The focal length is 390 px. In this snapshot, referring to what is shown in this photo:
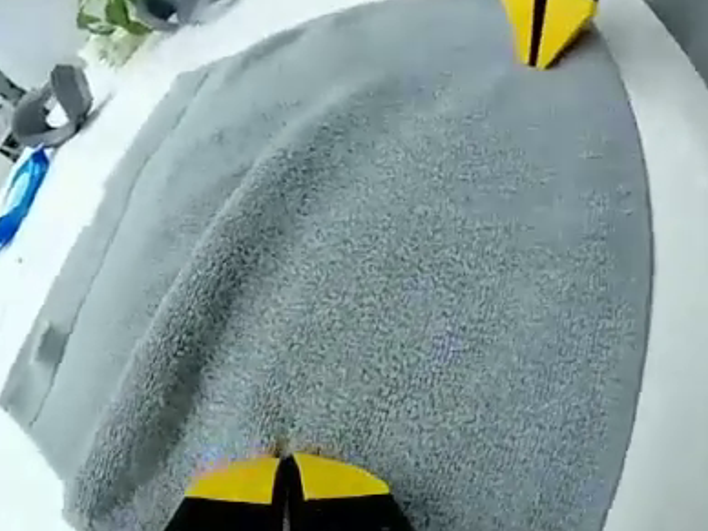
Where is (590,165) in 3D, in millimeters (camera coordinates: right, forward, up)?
(92, 124, 39)

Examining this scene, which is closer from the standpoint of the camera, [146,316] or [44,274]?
[146,316]

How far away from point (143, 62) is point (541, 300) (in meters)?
0.601

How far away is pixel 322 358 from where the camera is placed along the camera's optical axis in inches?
5.04

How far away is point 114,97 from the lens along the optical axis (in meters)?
0.437

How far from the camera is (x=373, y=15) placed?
0.224 meters

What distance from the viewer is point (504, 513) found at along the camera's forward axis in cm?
8.6

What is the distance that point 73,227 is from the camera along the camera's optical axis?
27.8cm

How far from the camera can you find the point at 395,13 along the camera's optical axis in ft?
0.715

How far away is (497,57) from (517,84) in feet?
0.086

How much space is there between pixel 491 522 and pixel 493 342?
0.054 meters

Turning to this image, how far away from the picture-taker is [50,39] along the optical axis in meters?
1.913

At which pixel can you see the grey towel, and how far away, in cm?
(389, 256), 13.7 cm

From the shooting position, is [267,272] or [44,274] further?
[44,274]

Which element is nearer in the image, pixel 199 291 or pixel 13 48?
pixel 199 291

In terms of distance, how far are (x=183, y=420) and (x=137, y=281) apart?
0.307 ft

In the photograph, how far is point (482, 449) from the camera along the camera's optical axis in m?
0.097

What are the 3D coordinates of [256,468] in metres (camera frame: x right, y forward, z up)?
(-0.025, 0.091, -0.055)
